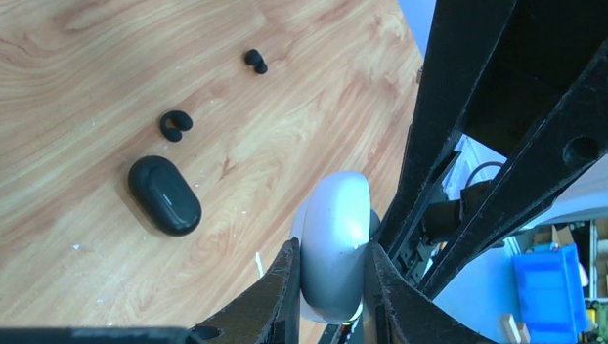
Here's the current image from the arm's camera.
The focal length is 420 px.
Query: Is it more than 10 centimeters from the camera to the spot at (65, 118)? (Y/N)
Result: Y.
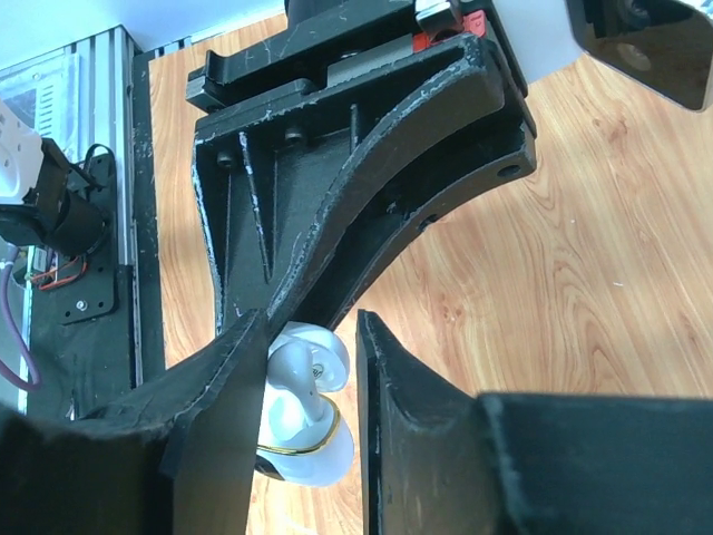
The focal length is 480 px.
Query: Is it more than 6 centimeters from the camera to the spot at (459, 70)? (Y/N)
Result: Y.
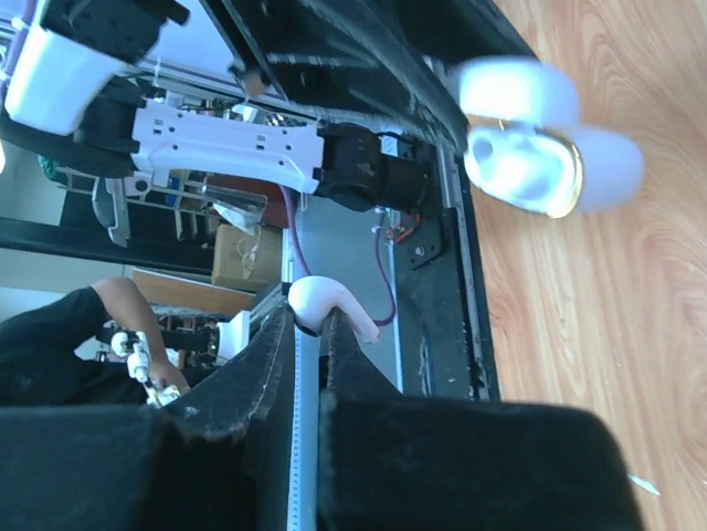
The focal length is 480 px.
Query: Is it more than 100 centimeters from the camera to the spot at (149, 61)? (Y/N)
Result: N.
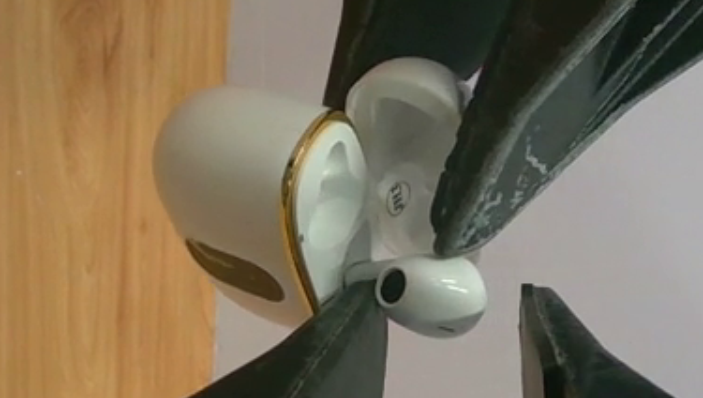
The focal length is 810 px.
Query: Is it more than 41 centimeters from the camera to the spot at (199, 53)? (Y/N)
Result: Y.
